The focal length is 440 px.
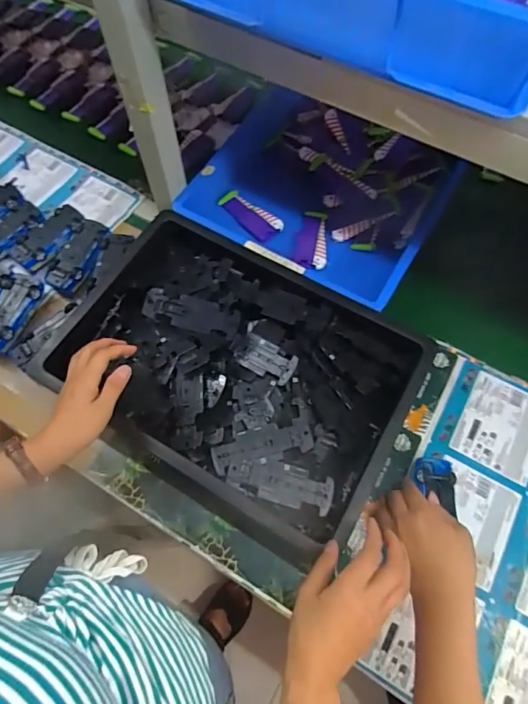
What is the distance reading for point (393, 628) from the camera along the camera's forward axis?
1.766 ft

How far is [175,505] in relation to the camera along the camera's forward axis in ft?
1.94

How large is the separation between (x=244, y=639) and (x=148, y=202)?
1041 millimetres

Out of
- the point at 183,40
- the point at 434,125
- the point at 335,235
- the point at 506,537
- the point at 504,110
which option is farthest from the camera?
the point at 335,235

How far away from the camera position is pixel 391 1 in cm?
34.4

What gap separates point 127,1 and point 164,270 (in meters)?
0.31

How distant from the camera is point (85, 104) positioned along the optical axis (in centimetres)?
88.0

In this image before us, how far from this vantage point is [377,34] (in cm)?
37.8

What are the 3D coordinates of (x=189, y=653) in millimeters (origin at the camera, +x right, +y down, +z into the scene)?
(-65, 262, 387)

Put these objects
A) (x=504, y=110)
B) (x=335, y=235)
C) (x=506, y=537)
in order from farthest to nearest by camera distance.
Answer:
1. (x=335, y=235)
2. (x=506, y=537)
3. (x=504, y=110)

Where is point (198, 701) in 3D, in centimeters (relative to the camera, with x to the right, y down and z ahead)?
(-5.4, 28.7, 36.5)

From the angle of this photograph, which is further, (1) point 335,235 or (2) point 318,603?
(1) point 335,235

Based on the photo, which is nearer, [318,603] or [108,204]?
[318,603]

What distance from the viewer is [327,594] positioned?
402 millimetres

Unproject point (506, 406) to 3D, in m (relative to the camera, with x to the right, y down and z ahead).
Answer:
(0.357, 0.080, 0.655)

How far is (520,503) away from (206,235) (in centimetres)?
57.1

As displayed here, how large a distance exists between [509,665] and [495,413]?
0.31 m

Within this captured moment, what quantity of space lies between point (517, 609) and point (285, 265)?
1.755ft

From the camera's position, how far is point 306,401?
0.59 m

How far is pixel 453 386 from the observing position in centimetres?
66.7

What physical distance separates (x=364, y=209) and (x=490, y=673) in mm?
675

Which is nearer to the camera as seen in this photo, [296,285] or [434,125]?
[434,125]

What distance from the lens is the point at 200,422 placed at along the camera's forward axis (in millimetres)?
542
